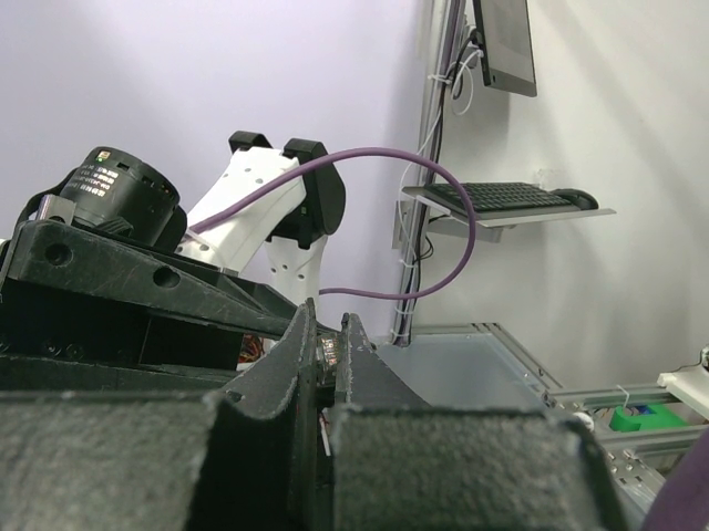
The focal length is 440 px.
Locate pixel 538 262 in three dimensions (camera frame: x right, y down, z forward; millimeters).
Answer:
(470, -14, 1093)

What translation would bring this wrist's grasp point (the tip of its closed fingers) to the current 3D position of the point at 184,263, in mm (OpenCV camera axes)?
(-65, -20, 32)

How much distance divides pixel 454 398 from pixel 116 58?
32.49 inches

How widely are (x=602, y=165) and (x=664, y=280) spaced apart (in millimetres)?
445

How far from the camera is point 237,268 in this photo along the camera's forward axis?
349 mm

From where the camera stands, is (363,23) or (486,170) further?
(486,170)

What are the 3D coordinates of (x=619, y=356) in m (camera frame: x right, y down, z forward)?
(0.804, 0.267, 1.295)

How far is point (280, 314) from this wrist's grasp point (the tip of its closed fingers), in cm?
5.1

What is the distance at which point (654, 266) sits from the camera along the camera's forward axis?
1193 mm

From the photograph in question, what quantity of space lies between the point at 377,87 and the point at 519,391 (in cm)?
64.6

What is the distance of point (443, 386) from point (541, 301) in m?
0.459

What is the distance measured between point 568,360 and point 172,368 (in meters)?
1.299

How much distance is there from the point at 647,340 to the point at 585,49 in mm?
879

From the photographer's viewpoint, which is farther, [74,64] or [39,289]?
[74,64]

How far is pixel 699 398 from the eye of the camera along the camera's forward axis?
79.6cm

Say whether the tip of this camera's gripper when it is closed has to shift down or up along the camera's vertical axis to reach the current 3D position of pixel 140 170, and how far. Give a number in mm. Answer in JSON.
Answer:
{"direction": "up", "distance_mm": 73}

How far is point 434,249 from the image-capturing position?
90.9 centimetres

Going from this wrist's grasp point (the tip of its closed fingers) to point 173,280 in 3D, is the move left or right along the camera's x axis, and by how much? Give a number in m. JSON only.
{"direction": "left", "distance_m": 0.058}

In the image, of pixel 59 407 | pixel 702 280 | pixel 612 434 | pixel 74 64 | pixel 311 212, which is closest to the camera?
pixel 59 407

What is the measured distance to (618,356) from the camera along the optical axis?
129.3 centimetres

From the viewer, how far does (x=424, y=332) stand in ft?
3.372

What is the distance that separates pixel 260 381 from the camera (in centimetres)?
8.5

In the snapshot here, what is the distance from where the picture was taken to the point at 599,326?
1227 mm

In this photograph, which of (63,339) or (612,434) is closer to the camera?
(63,339)

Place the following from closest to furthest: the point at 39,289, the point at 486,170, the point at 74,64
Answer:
the point at 39,289
the point at 74,64
the point at 486,170

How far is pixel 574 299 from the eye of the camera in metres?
1.168

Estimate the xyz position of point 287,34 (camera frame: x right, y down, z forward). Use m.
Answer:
(-0.112, -0.400, 0.737)
